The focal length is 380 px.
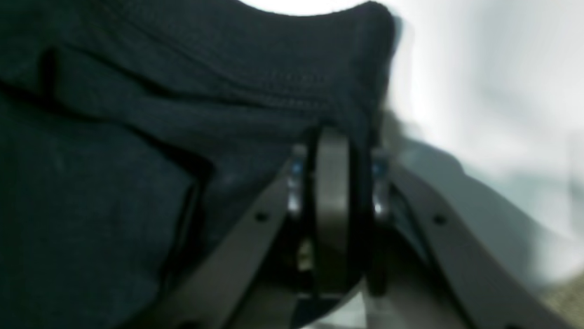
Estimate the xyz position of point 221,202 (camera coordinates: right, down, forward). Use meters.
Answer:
(-0.025, 0.014, 0.147)

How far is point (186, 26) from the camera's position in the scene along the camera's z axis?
14.9 centimetres

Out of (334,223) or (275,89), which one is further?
(275,89)

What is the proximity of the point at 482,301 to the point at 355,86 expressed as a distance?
0.274 ft

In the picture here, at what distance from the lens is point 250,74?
0.461ft

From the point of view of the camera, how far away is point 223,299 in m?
0.064

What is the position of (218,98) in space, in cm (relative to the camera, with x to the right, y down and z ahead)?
(-2.5, -2.3, 14.5)

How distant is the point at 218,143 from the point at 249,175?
17 millimetres

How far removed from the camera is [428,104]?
5.29 inches

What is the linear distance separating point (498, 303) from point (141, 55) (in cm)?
14.5

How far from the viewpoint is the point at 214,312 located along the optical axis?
0.061m

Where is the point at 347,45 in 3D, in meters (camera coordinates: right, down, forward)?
(0.019, -0.040, 0.131)

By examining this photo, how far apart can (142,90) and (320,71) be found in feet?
0.225

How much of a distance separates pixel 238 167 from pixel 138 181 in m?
0.040

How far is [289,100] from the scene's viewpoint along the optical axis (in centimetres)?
13.5

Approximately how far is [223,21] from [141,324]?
11.3cm

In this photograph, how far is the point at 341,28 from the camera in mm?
133

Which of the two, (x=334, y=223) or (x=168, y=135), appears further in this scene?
(x=168, y=135)

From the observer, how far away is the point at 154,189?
0.500 ft

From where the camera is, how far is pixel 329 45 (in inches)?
5.22
